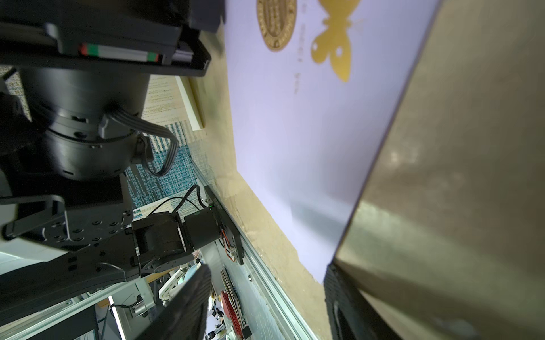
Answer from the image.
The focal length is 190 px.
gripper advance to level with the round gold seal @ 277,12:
27 mm.
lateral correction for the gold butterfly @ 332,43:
Right.
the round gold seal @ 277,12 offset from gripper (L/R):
2 mm to the right.
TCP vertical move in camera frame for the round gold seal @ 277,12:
Up.
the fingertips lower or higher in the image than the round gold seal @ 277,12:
Lower.
